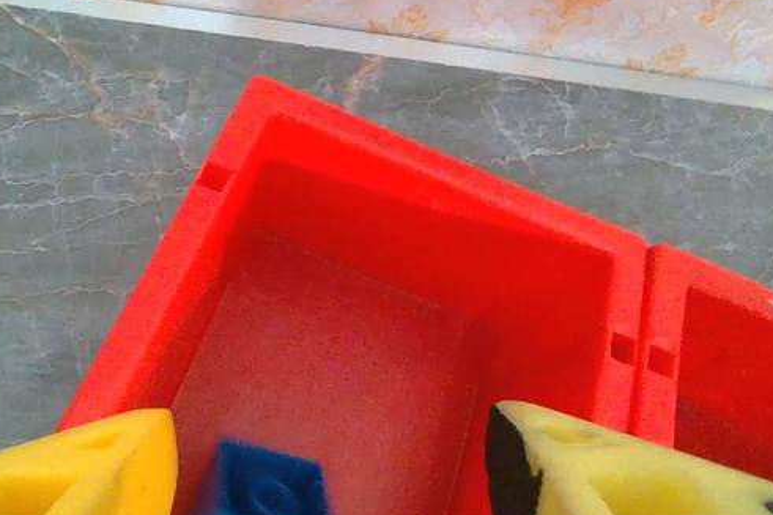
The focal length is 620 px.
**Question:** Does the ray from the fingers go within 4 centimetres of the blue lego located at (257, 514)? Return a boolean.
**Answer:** False

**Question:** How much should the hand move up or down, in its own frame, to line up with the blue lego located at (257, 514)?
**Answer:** Down 6.5 centimetres

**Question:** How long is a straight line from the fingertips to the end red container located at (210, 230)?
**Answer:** ~7.0 centimetres

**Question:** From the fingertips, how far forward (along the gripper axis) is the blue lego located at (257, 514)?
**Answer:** ~3.7 centimetres

